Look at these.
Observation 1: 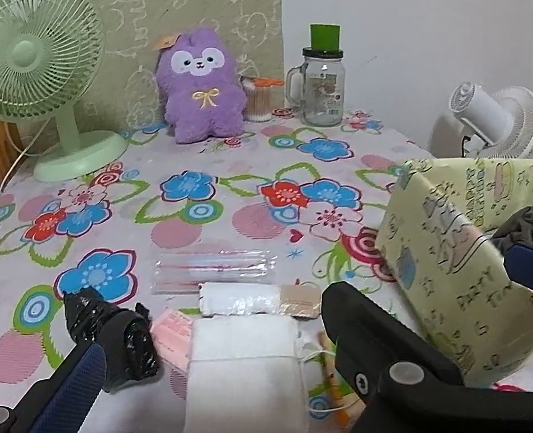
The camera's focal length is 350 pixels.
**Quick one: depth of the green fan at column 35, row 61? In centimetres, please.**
approximately 33.0 centimetres

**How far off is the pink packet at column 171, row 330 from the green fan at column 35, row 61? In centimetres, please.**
approximately 37.2 centimetres

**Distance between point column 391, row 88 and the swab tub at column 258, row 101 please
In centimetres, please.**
approximately 36.4 centimetres

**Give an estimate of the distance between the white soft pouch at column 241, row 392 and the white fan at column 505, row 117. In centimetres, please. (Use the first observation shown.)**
approximately 84.1 centimetres

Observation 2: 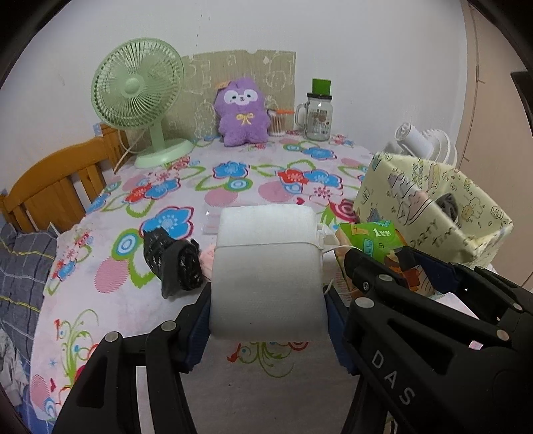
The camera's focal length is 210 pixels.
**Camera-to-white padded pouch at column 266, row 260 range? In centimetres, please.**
approximately 11.2 centimetres

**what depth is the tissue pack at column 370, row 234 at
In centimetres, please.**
approximately 12.8 centimetres

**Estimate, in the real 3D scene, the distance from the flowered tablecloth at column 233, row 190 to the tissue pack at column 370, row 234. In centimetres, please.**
approximately 24.1 centimetres

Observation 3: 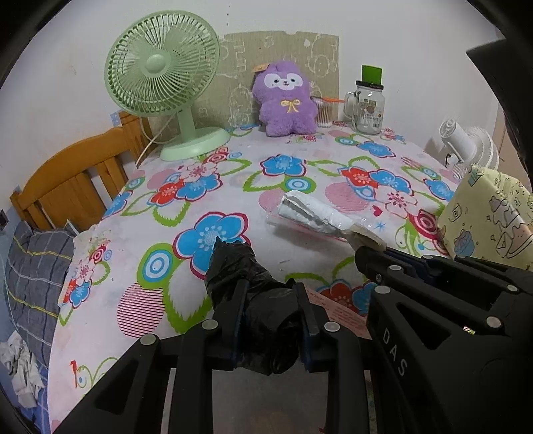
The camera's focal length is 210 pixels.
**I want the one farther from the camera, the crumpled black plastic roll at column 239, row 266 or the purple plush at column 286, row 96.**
the purple plush

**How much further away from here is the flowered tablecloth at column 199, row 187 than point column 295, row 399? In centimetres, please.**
approximately 19.0 centimetres

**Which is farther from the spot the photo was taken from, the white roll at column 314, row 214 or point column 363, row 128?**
point column 363, row 128

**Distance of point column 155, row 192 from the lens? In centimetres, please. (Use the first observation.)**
approximately 41.6 centimetres

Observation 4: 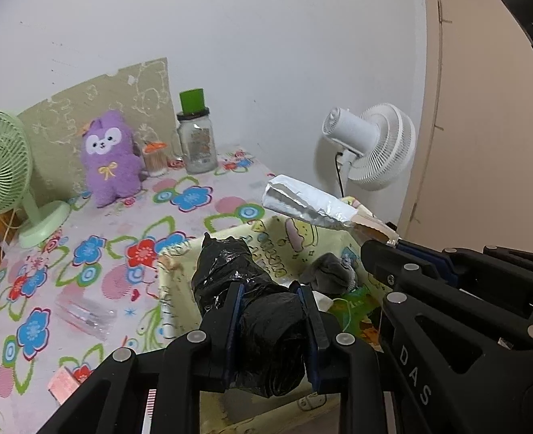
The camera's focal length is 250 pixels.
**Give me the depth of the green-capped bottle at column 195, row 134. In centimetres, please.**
approximately 48.7 centimetres

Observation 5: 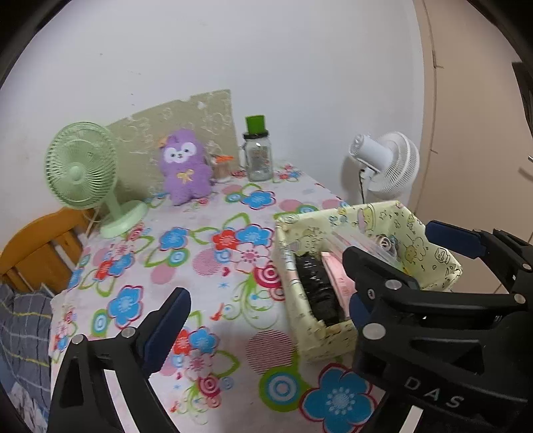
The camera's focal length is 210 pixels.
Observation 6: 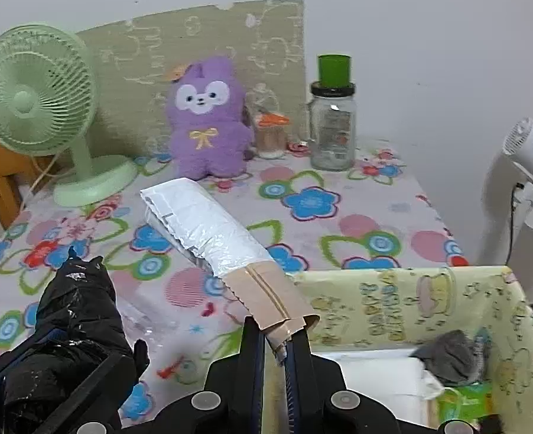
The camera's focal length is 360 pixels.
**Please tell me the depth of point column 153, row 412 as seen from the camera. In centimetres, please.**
approximately 26.3 centimetres

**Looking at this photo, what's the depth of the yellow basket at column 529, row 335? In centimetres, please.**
approximately 18.9 centimetres

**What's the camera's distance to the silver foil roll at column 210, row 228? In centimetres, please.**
approximately 13.1 centimetres

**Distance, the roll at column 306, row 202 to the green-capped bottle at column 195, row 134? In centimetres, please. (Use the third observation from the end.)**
approximately 42.1 centimetres

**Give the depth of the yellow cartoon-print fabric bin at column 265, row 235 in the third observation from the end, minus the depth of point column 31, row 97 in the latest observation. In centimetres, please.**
-20.1 centimetres

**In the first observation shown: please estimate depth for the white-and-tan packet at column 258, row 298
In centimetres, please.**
approximately 24.5 centimetres

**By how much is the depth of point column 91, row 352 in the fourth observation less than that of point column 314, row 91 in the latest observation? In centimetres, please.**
33.9 centimetres

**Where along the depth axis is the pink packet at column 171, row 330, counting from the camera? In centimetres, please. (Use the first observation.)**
approximately 23.1 centimetres

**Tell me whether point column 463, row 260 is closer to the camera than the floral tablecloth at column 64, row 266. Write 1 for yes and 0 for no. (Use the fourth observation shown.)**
1

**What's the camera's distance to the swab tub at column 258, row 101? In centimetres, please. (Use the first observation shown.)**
approximately 60.9 centimetres

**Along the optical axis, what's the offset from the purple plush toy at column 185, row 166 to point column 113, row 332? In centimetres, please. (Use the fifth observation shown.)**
approximately -26.3 centimetres

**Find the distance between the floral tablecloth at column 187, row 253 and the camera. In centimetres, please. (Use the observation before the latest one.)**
approximately 36.4 centimetres

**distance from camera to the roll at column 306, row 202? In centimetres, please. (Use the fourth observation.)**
approximately 14.1 centimetres

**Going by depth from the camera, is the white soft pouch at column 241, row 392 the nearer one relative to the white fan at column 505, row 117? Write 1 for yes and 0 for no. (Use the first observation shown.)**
1

